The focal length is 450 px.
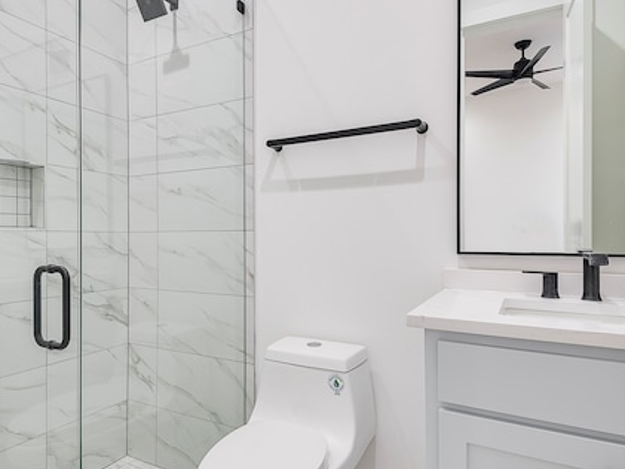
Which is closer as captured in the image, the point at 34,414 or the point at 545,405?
the point at 545,405

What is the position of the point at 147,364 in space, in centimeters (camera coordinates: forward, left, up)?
(162, 61, -48)

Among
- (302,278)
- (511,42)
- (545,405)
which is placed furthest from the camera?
(302,278)

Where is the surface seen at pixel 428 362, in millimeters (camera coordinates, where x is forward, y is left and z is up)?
(1044, -260, -292)

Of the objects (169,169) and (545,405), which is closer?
(545,405)

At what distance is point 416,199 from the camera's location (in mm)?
1533

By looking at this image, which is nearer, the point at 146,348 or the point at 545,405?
the point at 545,405

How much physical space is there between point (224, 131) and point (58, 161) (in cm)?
67

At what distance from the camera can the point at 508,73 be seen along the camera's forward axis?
56.4 inches

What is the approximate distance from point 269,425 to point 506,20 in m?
1.46

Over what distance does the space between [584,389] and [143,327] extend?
4.46ft

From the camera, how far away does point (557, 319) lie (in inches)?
41.0

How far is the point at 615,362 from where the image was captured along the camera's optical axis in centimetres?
88

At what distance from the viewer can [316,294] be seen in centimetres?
169

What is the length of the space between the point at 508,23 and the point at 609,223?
0.67 meters

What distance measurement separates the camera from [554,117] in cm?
139

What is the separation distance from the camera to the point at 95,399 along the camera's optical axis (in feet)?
4.94

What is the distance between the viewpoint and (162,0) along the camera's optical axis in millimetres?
1700

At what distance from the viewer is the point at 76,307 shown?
1.54 meters

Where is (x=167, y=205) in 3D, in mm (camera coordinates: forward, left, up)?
(1654, 543, 107)

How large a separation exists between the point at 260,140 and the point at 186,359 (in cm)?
90

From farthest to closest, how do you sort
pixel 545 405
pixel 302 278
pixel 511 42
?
pixel 302 278 > pixel 511 42 > pixel 545 405

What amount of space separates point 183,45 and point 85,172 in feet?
1.99
